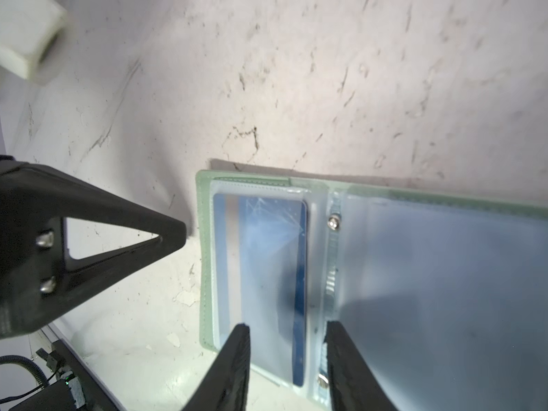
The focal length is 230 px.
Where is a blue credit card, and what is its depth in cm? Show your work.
Location: (258, 225)
Edges: (258, 366), (260, 197)
Size in the image = sqrt((260 - 258)^2 + (366 - 197)^2) = 169 px
Actual size ≈ 9.2 cm
Distance from the camera = focal length * actual size / size in the image = 230 * 9.2 / 169 = 12.5 cm
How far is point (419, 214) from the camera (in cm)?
8.3
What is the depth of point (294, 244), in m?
0.112
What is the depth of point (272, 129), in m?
0.112
